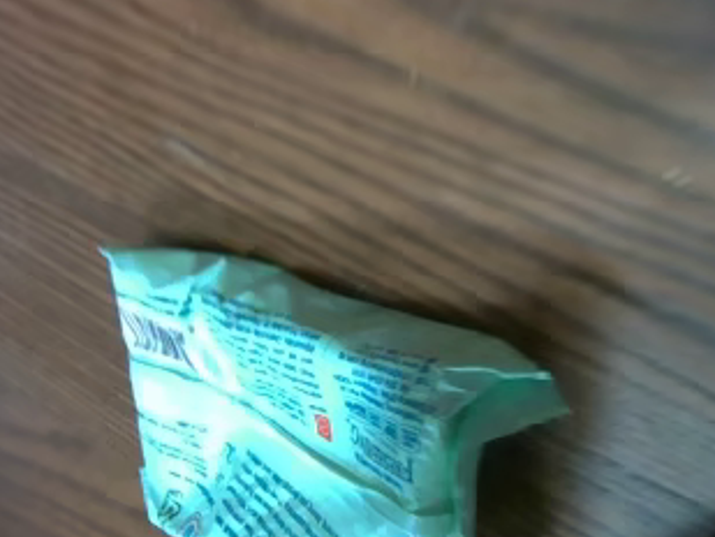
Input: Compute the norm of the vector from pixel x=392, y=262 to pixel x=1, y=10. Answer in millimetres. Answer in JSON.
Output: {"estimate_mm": 132}
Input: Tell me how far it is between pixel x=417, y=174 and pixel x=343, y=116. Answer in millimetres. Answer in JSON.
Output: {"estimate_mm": 20}
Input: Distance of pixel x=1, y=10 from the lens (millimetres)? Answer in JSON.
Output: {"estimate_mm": 216}
